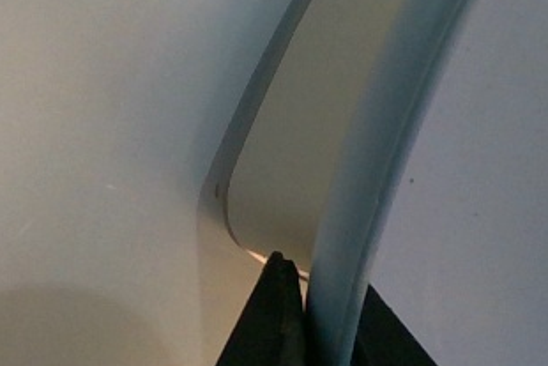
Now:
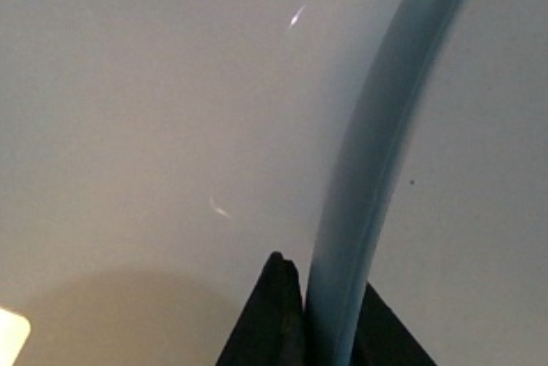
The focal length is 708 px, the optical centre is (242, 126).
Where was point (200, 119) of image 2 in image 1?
[68, 89]
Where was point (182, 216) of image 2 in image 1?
[52, 192]
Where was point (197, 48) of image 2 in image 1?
[61, 14]
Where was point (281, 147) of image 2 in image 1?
[155, 118]
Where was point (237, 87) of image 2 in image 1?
[107, 55]
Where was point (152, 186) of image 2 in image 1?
[17, 161]
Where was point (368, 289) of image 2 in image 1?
on the gripper
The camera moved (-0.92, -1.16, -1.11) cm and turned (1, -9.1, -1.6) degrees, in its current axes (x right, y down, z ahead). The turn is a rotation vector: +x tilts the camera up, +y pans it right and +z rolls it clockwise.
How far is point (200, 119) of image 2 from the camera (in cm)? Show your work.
Same point in image 1: (68, 89)
Lens distortion: small
With the camera's turn undone = (68, 89) rotated by (-1, 9.1, 1.6) degrees = (185, 99)
Disparity in y = 99 - 119 = -20 px
Pixels from centre = 99 - 126 = -27 px
Depth = (focal length × move down - pixels from centre × move ahead) / disparity = (708 × (-1.16) - (-27) × (-1.11)) / (-20) = (-821.28 - 29.97) / (-20) = -851.25 / (-20) = 42.6 cm
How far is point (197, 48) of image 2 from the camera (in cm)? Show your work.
Same point in image 1: (61, 14)
Lens distortion: small
With the camera's turn undone = (61, 14) rotated by (-1, 9.1, 1.6) degrees = (180, 26)
Disparity in y = 26 - 48 = -22 px
Pixels from centre = 26 - 126 = -100 px
Depth = (focal length × move down - pixels from centre × move ahead) / disparity = (708 × (-1.16) - (-100) × (-1.11)) / (-22) = (-821.28 - 111) / (-22) = -932.28 / (-22) = 42.4 cm
